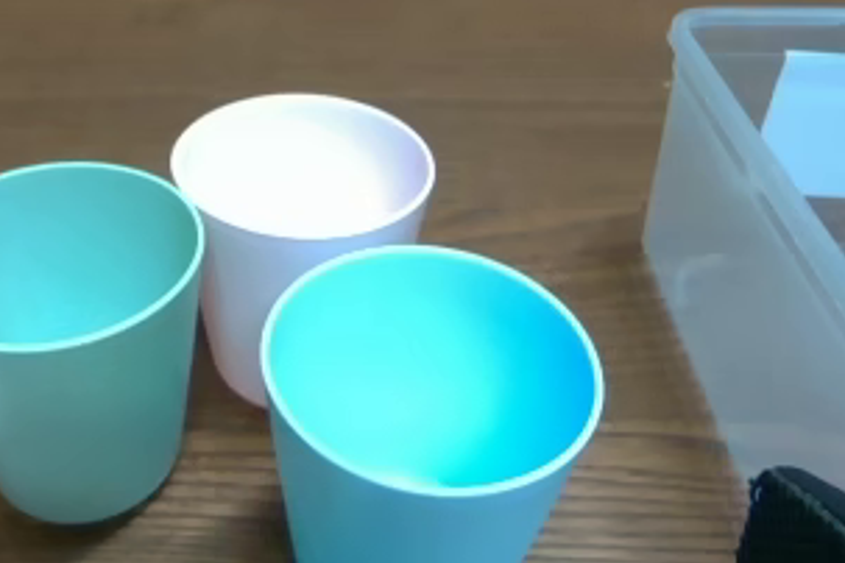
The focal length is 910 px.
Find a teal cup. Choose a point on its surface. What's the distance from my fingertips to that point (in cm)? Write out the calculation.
Where the fingertips would meet: at (297, 499), depth ≈ 9.5 cm
Teal cup: at (46, 263), depth ≈ 27.6 cm
Forward = object depth - fingertip depth = 27.6 - 9.5 = 18.1 cm
Right of the fingertips ≈ -7.8 cm
Down from the fingertips ≈ -0.8 cm
Distance = √(forward² + right² + down²) = √(18.1² + (-7.8)² + (-0.8)²) = 19.7 cm
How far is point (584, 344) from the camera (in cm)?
20.7
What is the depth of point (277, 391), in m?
0.197
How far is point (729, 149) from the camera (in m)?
0.274
